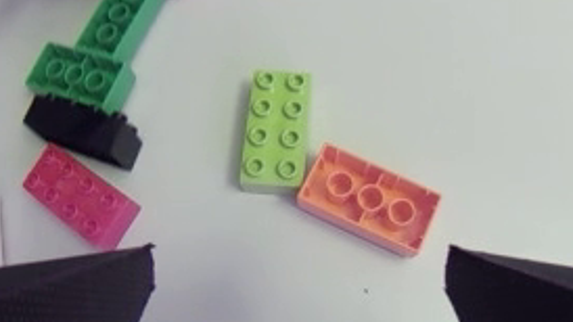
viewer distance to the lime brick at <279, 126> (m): 0.239
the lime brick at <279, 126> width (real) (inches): 1.2
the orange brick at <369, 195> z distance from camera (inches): 9.0
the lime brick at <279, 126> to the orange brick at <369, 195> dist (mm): 56
